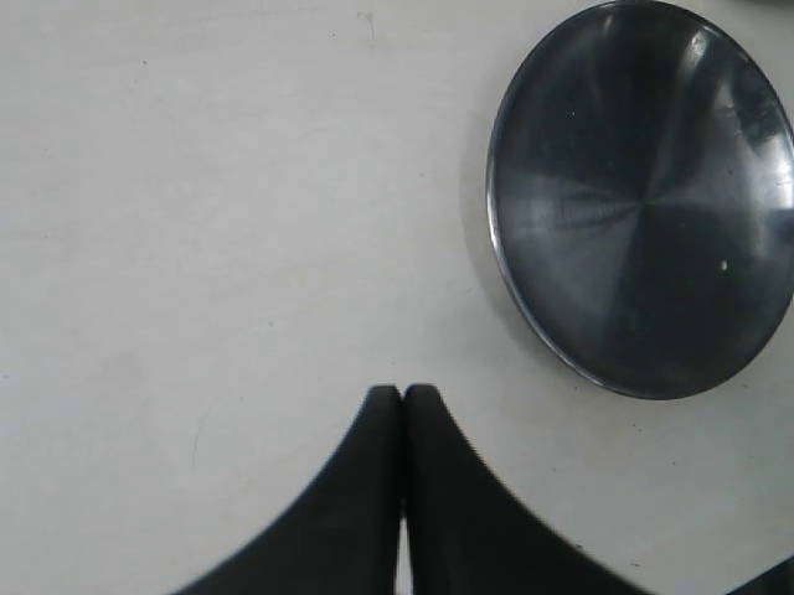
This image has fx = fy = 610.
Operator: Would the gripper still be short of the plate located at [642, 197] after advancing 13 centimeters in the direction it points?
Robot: Yes.
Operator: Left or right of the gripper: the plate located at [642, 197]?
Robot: Right.
